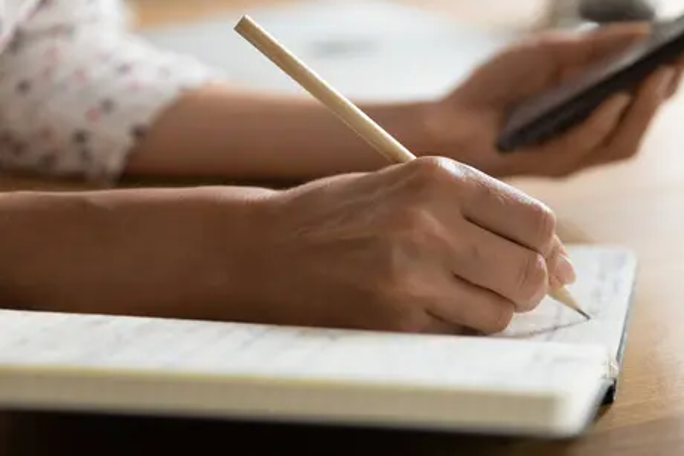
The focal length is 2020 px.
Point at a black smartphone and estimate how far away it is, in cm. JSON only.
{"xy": [640, 61], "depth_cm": 85.2}
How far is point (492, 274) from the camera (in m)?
0.68
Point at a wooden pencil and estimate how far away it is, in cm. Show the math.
Pixel: (345, 112)
Edge pixels: (238, 23), (586, 317)
Span in the image = sqrt((586 - 238)**2 + (317 - 23)**2) = 456 px
Real span ~ 15.5 cm
Depth = focal length * real span / span in the image = 2020 * 15.5 / 456 = 68.7 cm
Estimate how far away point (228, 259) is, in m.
0.68
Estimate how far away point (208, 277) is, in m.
0.68
